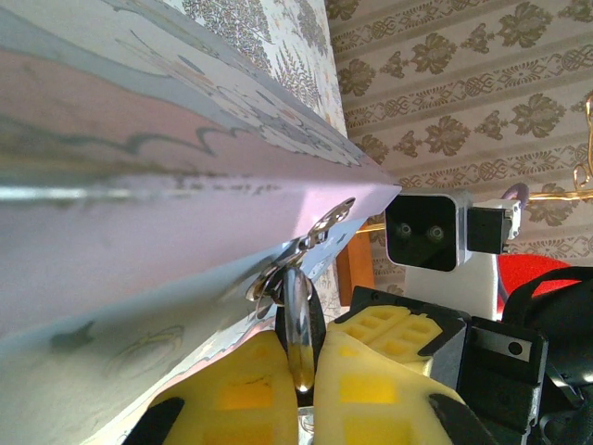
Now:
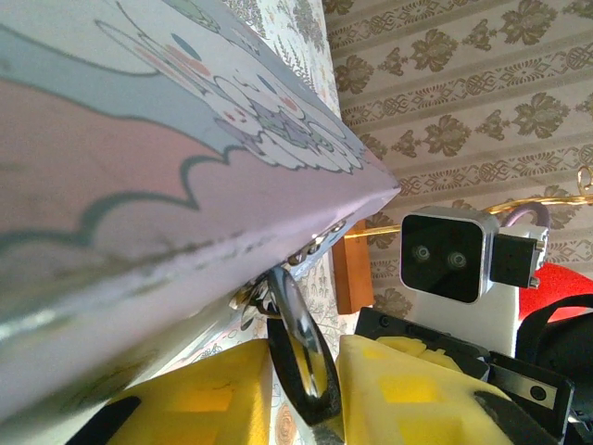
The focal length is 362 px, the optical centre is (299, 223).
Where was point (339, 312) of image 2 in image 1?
[342, 304]
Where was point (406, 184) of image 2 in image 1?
[407, 182]
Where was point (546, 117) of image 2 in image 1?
[542, 117]
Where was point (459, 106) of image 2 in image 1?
[458, 107]
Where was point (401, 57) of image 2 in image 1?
[402, 61]
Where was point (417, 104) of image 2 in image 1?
[418, 105]
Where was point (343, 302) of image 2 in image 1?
[345, 294]
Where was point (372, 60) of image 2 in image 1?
[374, 63]
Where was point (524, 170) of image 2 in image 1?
[522, 168]
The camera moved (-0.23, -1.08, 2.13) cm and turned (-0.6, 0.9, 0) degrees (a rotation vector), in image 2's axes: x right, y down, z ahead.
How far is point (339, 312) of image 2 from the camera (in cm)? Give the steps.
Match in image 1: (342, 304)
Lens distortion: small
Corrected for the turn = (342, 304) rotated by (0.6, -0.9, 0) degrees = (336, 300)
Shift in y = 300 - 312 = -12 px
Pixels from centre = 300 - 223 = 77 px
Depth = (focal length · move down - pixels from centre · move ahead) / shift = (362 · (-1.08) - 77 · 2.13) / (-12) = (-390.96 - 164.01) / (-12) = -554.97 / (-12) = 46.2 cm
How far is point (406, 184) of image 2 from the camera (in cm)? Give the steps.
Match in image 1: (407, 182)
Lens distortion: small
Corrected for the turn = (407, 182) rotated by (0.6, -0.9, 0) degrees = (401, 178)
Shift in y = 178 - 184 = -6 px, too small to triangulate
Depth by eye ≈ 62.9 cm
